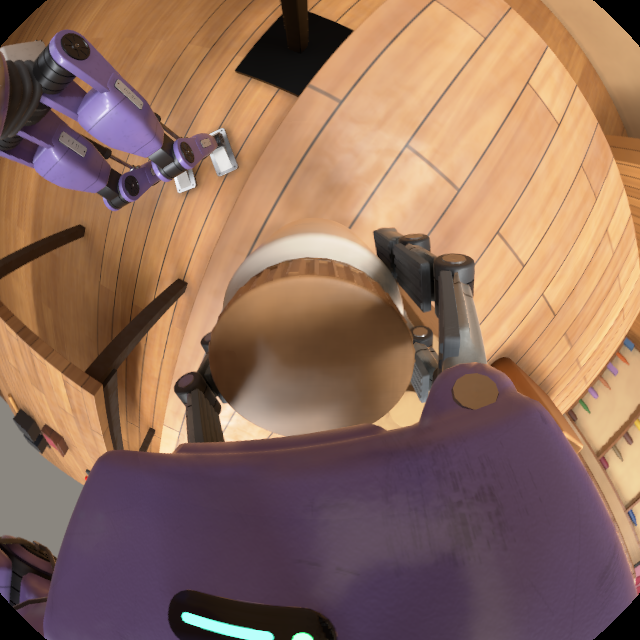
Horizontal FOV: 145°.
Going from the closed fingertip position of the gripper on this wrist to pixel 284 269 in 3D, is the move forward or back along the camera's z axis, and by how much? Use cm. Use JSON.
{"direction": "back", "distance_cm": 6.5}

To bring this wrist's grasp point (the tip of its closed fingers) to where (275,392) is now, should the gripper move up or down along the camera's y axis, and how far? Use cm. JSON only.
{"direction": "down", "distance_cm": 3.1}

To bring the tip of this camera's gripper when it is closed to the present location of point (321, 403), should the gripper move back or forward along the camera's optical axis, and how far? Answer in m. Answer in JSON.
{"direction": "back", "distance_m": 0.052}

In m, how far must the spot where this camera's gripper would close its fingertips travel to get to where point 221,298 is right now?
0.19

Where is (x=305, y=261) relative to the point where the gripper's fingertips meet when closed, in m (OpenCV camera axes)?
(-0.002, -0.017, -0.061)

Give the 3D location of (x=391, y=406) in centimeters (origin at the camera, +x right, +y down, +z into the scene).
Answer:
(2.9, 3.5, 9.7)

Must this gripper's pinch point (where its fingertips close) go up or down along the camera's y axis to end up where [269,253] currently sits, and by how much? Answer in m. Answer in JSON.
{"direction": "up", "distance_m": 0.024}

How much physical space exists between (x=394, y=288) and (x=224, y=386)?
0.269ft

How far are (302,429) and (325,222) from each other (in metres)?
0.11

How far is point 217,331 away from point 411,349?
6.6 cm

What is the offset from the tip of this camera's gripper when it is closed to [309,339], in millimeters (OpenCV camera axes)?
(0, 10, -66)

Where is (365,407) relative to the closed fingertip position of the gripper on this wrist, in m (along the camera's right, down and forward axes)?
(0.021, 0.038, -0.051)

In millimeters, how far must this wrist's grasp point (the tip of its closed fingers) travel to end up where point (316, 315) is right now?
70

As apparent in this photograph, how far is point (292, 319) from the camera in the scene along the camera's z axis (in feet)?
0.26

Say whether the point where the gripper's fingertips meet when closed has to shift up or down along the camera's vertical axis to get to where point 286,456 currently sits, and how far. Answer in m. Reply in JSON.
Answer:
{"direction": "down", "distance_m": 0.022}

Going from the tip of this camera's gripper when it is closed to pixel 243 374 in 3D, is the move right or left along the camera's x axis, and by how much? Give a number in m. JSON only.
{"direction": "left", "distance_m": 0.025}

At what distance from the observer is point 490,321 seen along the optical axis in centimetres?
32.2

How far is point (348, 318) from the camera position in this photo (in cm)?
7.8

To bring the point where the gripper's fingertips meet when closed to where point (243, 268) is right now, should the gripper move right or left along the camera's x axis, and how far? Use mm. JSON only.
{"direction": "left", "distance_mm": 30}

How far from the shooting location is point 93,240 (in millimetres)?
982
